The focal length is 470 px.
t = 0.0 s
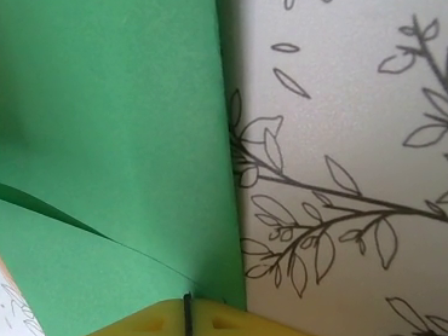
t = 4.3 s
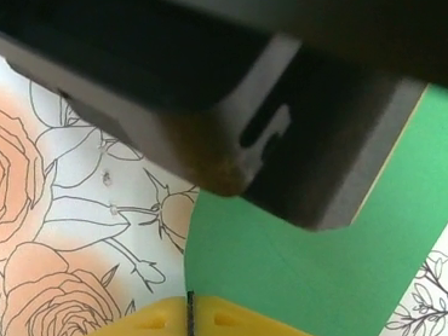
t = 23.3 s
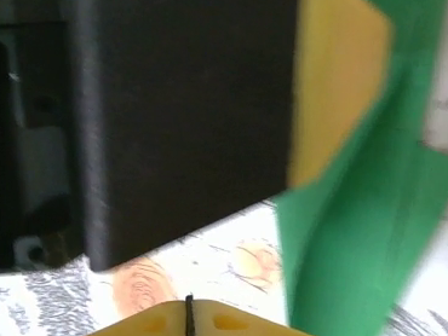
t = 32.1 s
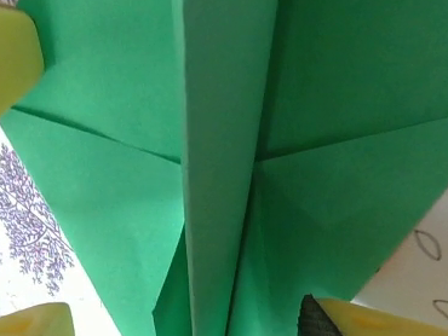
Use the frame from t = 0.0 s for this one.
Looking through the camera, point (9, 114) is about 116 mm away.
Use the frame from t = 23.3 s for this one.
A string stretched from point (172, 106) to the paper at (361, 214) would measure 79 mm.
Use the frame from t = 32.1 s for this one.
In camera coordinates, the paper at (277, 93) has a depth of 99 mm.
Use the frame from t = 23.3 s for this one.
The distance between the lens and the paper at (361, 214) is 130 mm.
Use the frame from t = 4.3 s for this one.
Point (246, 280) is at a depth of 122 mm.
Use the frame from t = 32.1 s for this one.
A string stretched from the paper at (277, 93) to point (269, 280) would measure 45 mm.
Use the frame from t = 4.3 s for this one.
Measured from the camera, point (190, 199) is 121 mm away.
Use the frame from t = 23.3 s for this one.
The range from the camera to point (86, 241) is 78 mm.
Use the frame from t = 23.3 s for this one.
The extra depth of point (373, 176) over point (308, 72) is 54 mm.
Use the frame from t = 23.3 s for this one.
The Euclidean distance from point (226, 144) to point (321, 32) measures 22 mm.
